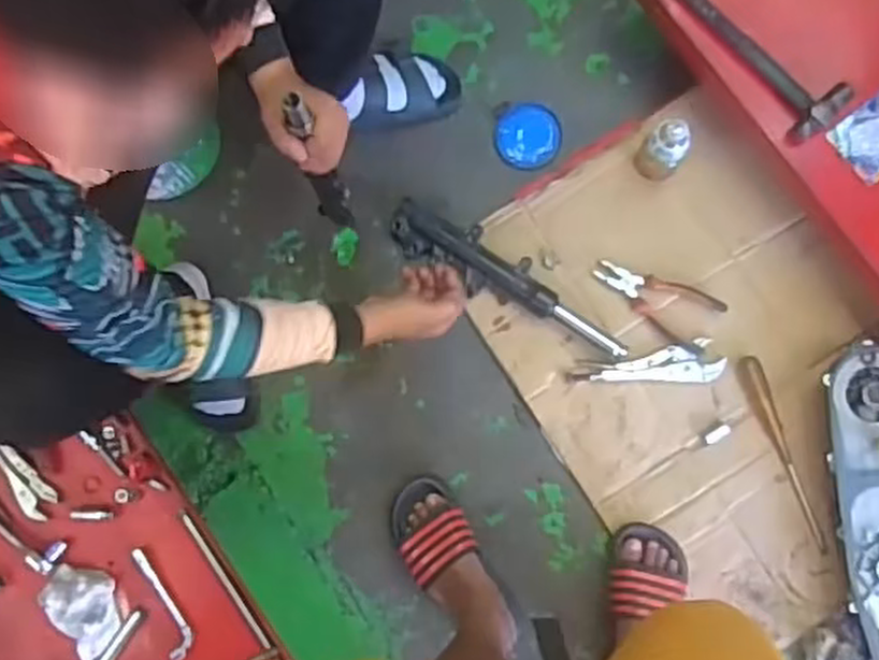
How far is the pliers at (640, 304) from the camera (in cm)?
129.9
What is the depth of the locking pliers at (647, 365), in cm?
129.2
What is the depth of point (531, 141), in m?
1.360
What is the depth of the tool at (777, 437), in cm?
126.6
